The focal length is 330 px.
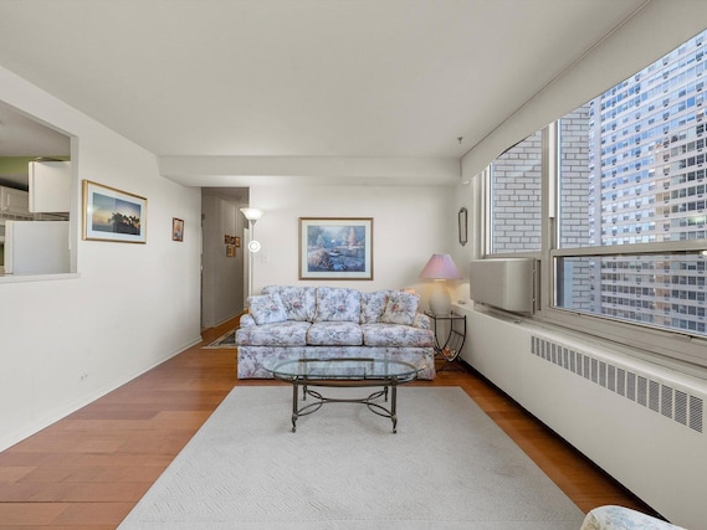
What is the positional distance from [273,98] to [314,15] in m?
0.97

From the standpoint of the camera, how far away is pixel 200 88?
2421 millimetres

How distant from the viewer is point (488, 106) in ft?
9.00

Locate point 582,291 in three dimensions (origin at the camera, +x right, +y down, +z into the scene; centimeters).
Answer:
(161, 18, 235)

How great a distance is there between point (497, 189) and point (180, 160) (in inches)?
148

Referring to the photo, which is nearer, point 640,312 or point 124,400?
point 640,312

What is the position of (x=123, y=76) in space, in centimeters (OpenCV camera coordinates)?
(-161, -132, 226)

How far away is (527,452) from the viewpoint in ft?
7.00

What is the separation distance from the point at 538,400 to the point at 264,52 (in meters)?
2.99

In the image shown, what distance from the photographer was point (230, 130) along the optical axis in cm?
321

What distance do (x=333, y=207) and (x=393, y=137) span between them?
146 centimetres

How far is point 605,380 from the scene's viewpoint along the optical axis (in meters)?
1.80

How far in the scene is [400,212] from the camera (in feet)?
15.0

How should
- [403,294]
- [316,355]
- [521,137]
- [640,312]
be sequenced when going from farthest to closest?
[403,294], [316,355], [521,137], [640,312]

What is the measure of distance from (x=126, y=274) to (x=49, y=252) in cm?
65

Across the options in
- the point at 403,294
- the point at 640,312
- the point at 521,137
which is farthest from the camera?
the point at 403,294

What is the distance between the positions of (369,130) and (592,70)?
176 centimetres

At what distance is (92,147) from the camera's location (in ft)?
9.64

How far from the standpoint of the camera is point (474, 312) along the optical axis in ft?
11.7

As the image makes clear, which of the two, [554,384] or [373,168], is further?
[373,168]

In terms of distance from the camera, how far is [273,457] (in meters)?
2.03

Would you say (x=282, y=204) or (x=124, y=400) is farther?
(x=282, y=204)

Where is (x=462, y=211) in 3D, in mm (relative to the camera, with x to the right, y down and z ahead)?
(1396, -685, 4223)
